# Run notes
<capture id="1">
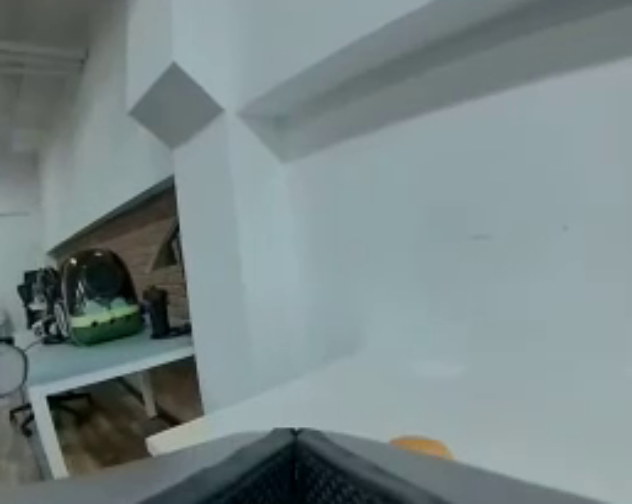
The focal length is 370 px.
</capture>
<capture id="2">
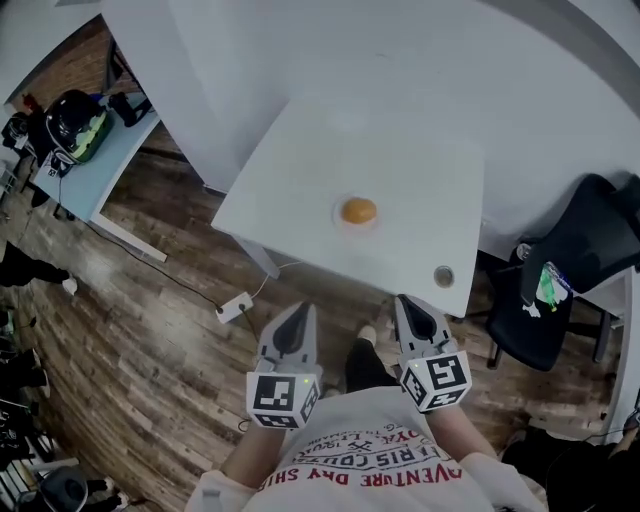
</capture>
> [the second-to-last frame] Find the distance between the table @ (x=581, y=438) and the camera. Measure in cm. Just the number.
43.0
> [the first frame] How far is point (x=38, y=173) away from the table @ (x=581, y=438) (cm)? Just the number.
639.4
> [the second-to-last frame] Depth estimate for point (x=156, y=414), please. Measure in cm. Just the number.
227.3
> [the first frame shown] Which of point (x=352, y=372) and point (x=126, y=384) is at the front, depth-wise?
point (x=352, y=372)
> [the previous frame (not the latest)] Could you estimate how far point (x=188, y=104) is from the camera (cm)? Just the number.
105.5
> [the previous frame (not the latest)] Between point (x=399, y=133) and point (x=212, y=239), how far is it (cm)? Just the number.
65.1
